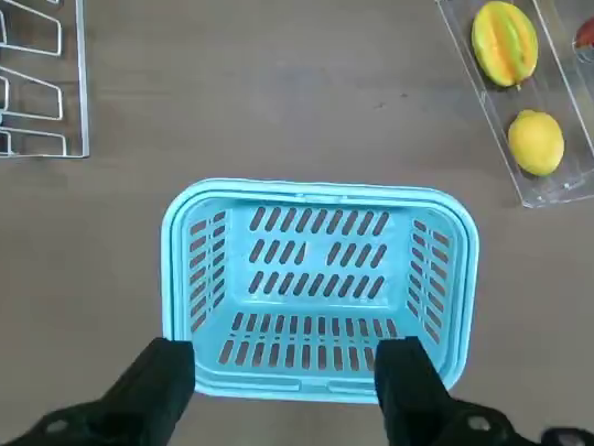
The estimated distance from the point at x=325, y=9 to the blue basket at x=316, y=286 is 0.382 meters.
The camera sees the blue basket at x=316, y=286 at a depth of 0.624 meters.
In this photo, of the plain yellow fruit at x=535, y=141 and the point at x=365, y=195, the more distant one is the plain yellow fruit at x=535, y=141.
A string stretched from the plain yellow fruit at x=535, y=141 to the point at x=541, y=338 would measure 0.303 meters.
